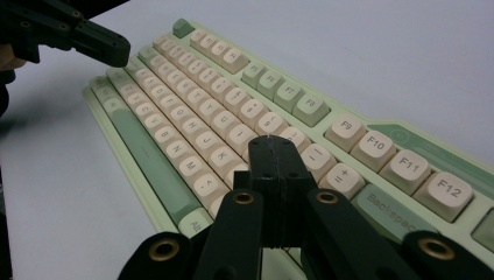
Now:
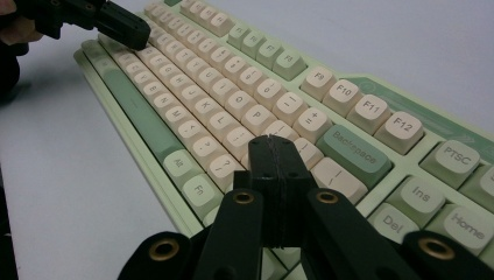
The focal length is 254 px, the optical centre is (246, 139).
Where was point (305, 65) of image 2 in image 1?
[328, 109]
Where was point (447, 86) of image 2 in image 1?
[484, 126]
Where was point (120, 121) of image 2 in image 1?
[131, 171]
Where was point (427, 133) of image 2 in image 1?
[476, 196]
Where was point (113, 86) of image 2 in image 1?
[123, 130]
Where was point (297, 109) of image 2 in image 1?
[324, 164]
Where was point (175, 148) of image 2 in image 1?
[191, 208]
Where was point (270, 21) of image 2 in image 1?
[284, 51]
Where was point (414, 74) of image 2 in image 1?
[444, 111]
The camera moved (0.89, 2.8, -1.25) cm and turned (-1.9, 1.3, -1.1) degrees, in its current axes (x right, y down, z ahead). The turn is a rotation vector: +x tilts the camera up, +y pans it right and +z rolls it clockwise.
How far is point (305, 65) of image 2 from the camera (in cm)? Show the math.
Match in image 1: (328, 109)
Lens distortion: small
With the camera's turn undone = (328, 109) rotated by (1.9, -1.3, 1.1) degrees = (323, 102)
Shift in y = 102 - 65 = 37 px
Pixels from centre = 102 - 139 = -37 px
Depth = (focal length * move down - pixels from centre * move ahead) / shift = (254 * 2.8 - (-37) * (-1.25)) / 37 = (711.2 - 46.25) / 37 = 664.95 / 37 = 18.0 cm
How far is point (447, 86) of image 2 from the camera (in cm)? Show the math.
Match in image 1: (484, 126)
Lens distortion: small
With the camera's turn undone = (484, 126) rotated by (1.9, -1.3, 1.1) degrees = (474, 122)
Shift in y = 122 - 86 = 36 px
Pixels from centre = 122 - 139 = -17 px
Depth = (focal length * move down - pixels from centre * move ahead) / shift = (254 * 2.8 - (-17) * (-1.25)) / 36 = (711.2 - 21.25) / 36 = 689.95 / 36 = 19.2 cm
